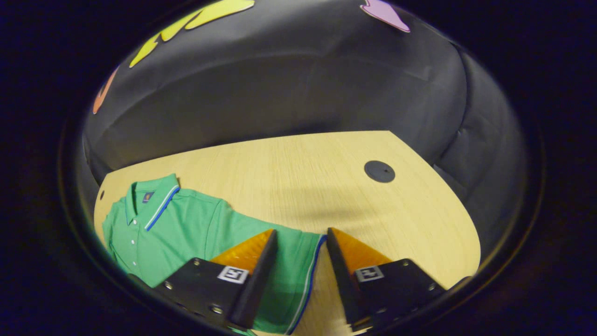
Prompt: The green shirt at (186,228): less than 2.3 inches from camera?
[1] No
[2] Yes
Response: 1

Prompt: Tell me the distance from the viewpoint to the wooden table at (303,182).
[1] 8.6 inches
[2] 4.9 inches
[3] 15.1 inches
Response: 1

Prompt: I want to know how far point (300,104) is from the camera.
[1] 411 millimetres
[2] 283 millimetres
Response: 2

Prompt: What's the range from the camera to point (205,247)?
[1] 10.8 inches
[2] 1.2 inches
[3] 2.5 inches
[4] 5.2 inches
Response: 4

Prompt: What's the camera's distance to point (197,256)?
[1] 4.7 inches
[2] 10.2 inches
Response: 1

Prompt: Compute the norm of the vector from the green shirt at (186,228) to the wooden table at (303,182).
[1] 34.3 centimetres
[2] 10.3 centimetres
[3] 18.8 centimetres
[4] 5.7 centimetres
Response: 3

